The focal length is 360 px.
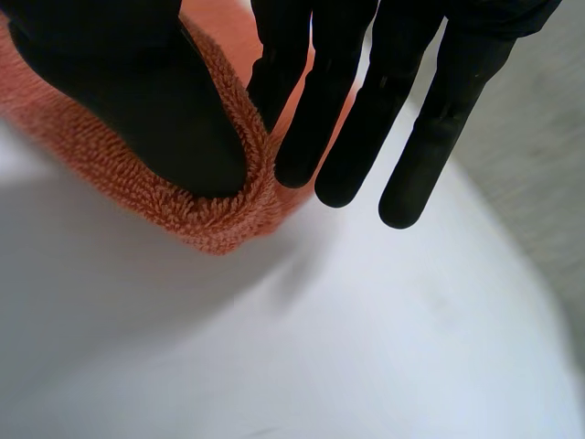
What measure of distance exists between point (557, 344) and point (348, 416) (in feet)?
1.499

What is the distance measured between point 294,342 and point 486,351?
0.720 ft

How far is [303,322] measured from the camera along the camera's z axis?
0.177 m

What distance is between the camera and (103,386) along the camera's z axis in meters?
0.110

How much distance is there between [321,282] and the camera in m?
0.202

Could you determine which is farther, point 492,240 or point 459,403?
point 492,240

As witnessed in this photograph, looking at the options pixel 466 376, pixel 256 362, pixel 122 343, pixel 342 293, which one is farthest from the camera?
pixel 466 376

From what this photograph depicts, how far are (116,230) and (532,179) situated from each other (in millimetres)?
614

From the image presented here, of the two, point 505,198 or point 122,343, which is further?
point 505,198

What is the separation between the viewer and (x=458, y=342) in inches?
10.86

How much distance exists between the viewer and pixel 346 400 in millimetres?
171

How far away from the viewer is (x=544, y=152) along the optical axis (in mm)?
538

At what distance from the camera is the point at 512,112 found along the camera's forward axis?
542 millimetres

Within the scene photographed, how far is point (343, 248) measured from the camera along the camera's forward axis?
233 mm

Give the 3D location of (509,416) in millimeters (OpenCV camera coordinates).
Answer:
(167, 152, 271)

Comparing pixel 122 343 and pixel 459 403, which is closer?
pixel 122 343

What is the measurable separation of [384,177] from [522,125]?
0.344m

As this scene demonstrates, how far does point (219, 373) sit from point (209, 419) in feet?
0.052

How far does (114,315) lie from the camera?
122 millimetres

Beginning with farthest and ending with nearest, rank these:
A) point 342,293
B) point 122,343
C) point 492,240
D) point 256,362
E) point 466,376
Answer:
1. point 492,240
2. point 466,376
3. point 342,293
4. point 256,362
5. point 122,343

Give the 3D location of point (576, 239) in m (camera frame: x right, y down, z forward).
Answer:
(0.443, 0.035, 0.550)

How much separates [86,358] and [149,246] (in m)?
0.046

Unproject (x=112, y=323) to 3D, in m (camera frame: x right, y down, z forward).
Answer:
(-0.059, 0.036, 0.120)
